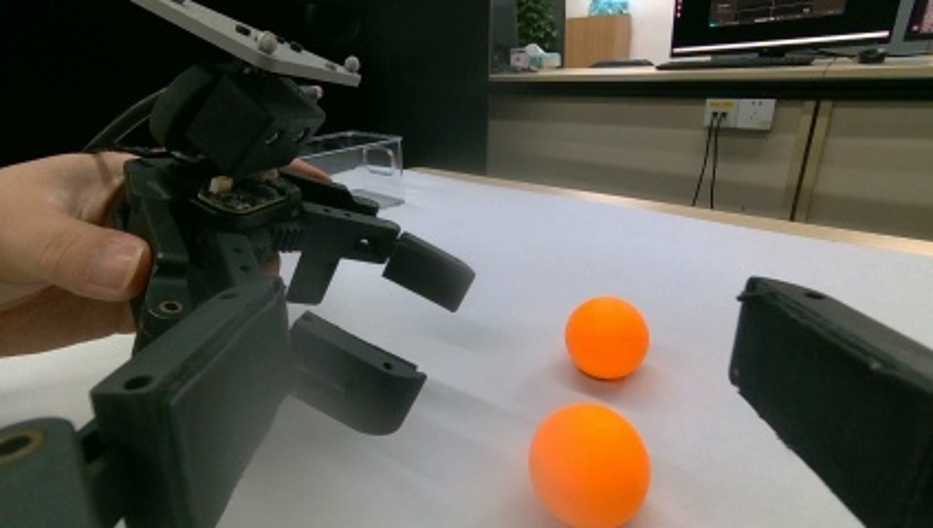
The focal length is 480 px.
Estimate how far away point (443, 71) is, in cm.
106.2
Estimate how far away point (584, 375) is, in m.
0.241
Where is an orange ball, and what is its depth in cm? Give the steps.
Location: (588, 456)
Edges: (529, 465), (648, 465)
Span in the image = 648 - 529 = 119 px
Actual span ≈ 3.7 cm
Distance from the camera = focal length * actual span / span in the image = 480 * 3.7 / 119 = 14.9 cm
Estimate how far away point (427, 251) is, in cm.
22.3
